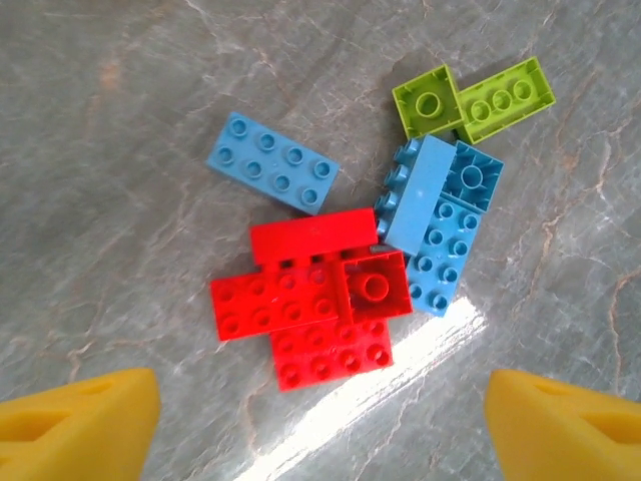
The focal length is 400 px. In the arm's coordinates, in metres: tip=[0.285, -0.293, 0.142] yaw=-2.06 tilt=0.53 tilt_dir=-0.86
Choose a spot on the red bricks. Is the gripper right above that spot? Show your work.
Red bricks: at (300, 310)
Going straight down, the gripper lands at: (278, 318)
Offset right in the image: about 0.012 m
Offset up in the image: about 0.005 m
Image right, in the arm's axes = (cos(yaw), sin(yaw)) = (cos(-2.06), sin(-2.06)) = (-0.470, -0.883)
Image up, in the arm's axes = (-sin(yaw), cos(yaw)) = (0.883, -0.470)
Move = offset right * image right + offset up * image up = 0.012 * (-0.470, -0.883) + 0.005 * (0.883, -0.470) = (-0.001, -0.013) m
New position = tip + move = (0.285, -0.293) + (-0.001, -0.013) = (0.284, -0.306) m
Distance to move = sqrt((-0.001)^2 + (-0.013)^2) = 0.013 m
Lined up (within 0.02 m)? 0.013 < 0.02, so yes
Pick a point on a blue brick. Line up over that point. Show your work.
Blue brick: at (421, 200)
Going straight down, the gripper lands at: (278, 318)
Offset right in the image: about 0.075 m
Offset up in the image: about 0.060 m
Image right, in the arm's axes = (cos(yaw), sin(yaw)) = (cos(-2.06), sin(-2.06)) = (-0.470, -0.883)
Image up, in the arm's axes = (-sin(yaw), cos(yaw)) = (0.883, -0.470)
Move = offset right * image right + offset up * image up = 0.075 * (-0.470, -0.883) + 0.060 * (0.883, -0.470) = (0.018, -0.094) m
New position = tip + move = (0.285, -0.293) + (0.018, -0.094) = (0.303, -0.387) m
Distance to move = sqrt(0.018^2 + (-0.094)^2) = 0.096 m
Already lined up (within 0.02 m)? 0.096 >= 0.02, so no
